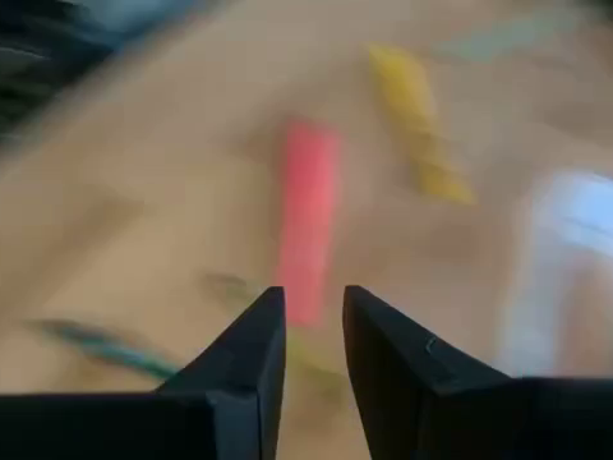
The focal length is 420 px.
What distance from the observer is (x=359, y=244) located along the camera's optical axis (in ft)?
0.825

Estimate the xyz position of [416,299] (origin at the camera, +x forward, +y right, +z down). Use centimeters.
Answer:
(24.0, 6.2, 4.0)

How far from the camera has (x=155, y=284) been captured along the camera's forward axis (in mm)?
219

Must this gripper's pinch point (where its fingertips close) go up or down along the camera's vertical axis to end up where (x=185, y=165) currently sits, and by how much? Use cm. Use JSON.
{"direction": "up", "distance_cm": 6.0}

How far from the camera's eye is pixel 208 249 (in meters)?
0.234

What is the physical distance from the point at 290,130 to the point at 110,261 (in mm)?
145

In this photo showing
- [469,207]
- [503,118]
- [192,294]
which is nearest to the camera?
[192,294]

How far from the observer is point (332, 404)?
0.678ft

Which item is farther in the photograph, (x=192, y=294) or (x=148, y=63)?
(x=148, y=63)

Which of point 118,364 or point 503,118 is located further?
point 503,118

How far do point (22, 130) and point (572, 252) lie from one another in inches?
14.16

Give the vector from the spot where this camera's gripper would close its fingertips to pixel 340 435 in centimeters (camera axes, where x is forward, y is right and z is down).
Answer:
(9.1, 1.4, 8.0)

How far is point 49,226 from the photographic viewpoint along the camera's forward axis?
0.737 ft

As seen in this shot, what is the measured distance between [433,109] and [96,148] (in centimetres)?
23.9

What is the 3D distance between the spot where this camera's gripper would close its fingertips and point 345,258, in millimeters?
137

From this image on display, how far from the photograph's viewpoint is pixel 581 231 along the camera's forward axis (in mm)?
281

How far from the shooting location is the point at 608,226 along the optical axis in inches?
11.29

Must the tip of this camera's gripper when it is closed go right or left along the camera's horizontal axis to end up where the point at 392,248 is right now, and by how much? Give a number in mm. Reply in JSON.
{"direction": "right", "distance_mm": 50}

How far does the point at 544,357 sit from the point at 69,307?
257mm

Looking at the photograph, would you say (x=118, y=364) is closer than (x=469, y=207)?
Yes

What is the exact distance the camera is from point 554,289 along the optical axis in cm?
25.7

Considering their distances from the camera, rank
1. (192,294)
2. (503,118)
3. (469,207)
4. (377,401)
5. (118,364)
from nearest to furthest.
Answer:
(377,401), (118,364), (192,294), (469,207), (503,118)

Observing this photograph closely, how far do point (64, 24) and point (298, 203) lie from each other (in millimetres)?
233

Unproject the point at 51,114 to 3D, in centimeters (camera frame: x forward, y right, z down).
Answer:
(26.1, -17.0, -7.7)

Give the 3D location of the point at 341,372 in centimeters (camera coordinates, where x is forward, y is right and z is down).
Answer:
(21.5, 1.8, 7.3)

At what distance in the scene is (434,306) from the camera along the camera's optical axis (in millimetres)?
241

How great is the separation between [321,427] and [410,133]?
0.666 ft
